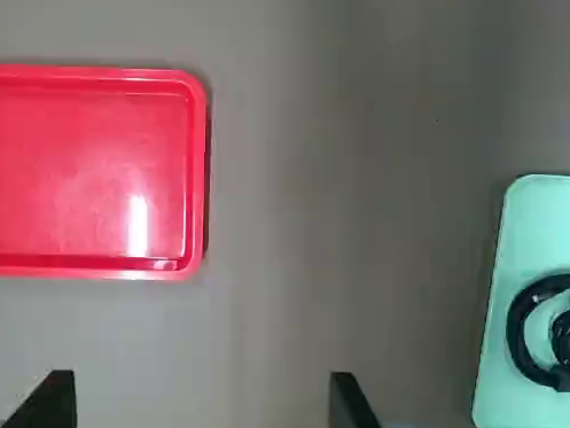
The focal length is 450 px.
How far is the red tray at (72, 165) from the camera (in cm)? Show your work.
Real size ≈ 26.5 cm
Edges: (68, 276), (72, 68)
Apparent size = √((72 − 68)² + (276 − 68)²) = 208 px
Depth = focal length × real size / apparent size = 450 × 26.5 / 208 = 57.3 cm
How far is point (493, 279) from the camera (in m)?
0.620
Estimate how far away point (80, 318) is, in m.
0.622
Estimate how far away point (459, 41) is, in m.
0.571
